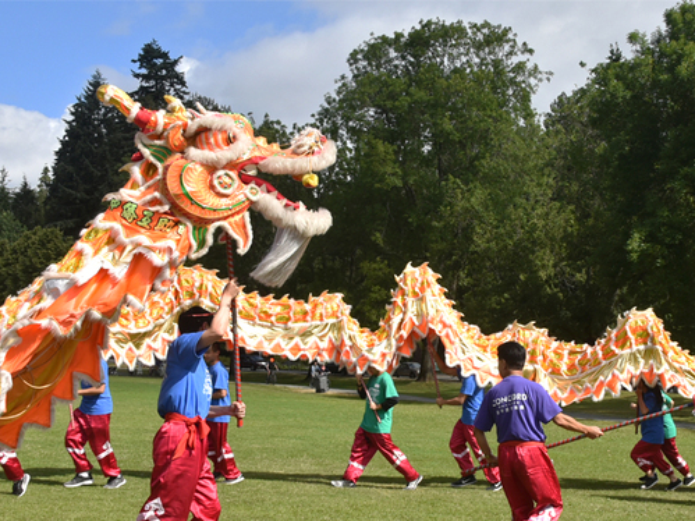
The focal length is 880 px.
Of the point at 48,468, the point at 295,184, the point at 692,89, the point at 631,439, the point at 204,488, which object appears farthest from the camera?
the point at 295,184

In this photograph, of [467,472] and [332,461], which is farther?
[332,461]

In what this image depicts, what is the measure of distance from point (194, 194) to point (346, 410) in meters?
20.0

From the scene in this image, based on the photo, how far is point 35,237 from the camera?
145 feet

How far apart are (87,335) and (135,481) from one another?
5.93 meters

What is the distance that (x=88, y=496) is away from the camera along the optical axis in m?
9.44

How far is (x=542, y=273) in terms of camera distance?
32832 mm

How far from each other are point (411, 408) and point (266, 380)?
695 inches

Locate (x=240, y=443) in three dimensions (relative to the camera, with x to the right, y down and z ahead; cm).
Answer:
(-185, 317, 1536)

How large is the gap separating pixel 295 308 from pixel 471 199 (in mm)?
22339

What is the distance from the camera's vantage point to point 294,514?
8.72 metres

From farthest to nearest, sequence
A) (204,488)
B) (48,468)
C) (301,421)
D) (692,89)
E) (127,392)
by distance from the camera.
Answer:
(127,392) → (692,89) → (301,421) → (48,468) → (204,488)

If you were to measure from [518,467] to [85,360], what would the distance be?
291 centimetres

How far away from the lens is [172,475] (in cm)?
590

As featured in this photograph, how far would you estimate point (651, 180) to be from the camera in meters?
25.8

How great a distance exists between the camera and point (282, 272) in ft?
18.9

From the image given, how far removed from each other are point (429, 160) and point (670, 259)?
1438cm

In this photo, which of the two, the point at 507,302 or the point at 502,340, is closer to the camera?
the point at 502,340

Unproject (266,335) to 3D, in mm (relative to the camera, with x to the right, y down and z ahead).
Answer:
(-1172, 1085, 12916)

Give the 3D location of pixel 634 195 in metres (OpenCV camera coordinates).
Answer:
(8.65, -1.95, 26.24)

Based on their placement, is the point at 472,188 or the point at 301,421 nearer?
the point at 301,421

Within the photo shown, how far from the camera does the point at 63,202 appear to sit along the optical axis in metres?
52.6

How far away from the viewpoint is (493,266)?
113 ft
